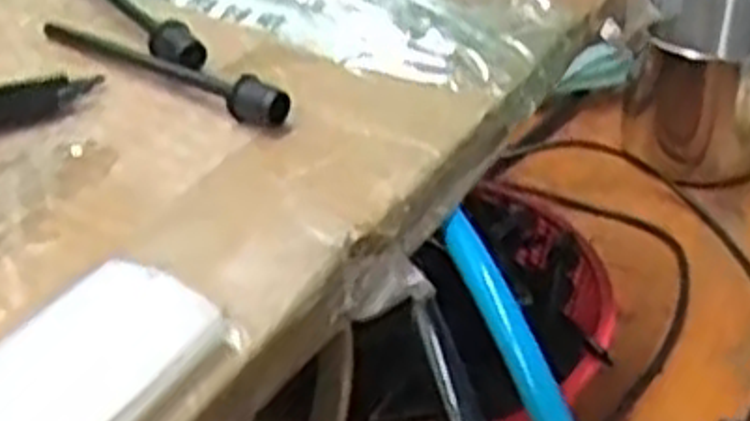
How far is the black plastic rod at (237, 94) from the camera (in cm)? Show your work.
Opposite edges: (50, 23), (281, 125)
True size ≈ 6.1 cm
Size in pixels = √((281 - 50)² + (125 - 23)²) = 253 px
Focal length ≈ 1190 px
Depth = focal length × true size / size in pixels = 1190 × 6.1 / 253 = 28.7 cm
